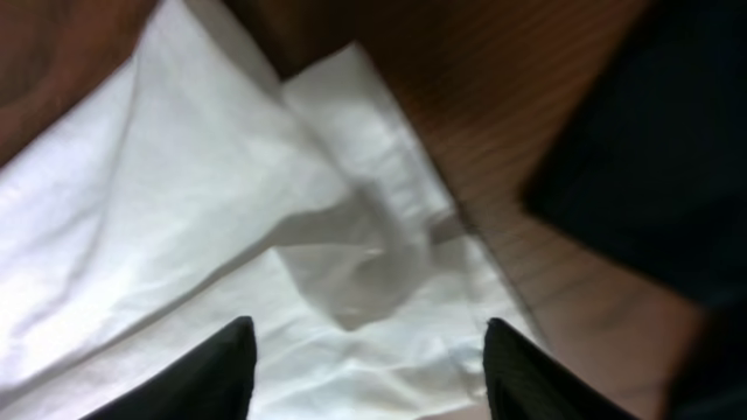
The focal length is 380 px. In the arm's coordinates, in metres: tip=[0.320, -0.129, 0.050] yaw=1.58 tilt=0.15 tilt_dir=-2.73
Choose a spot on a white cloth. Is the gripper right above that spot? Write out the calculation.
White cloth: at (227, 194)
Spot straight below the gripper: (379, 248)
Gap right in the picture ≈ -0.062 m
Gap up in the picture ≈ 0.023 m
Picture right, in the arm's axes = (cos(yaw), sin(yaw)) = (cos(1.58), sin(1.58)) = (-0.009, 1.000)
Picture up, in the arm's axes = (-sin(yaw), cos(yaw)) = (-1.000, -0.009)
Move = gap right × picture right + gap up × picture up = -0.062 × (-0.009, 1.000) + 0.023 × (-1.000, -0.009) = (-0.022, -0.062) m
New position = tip + move = (0.320, -0.129) + (-0.022, -0.062) = (0.298, -0.191) m
Distance to move = √((-0.022)² + (-0.062)²) = 0.066 m
Lined up (within 0.02 m)? 0.066 ≥ 0.02, so no
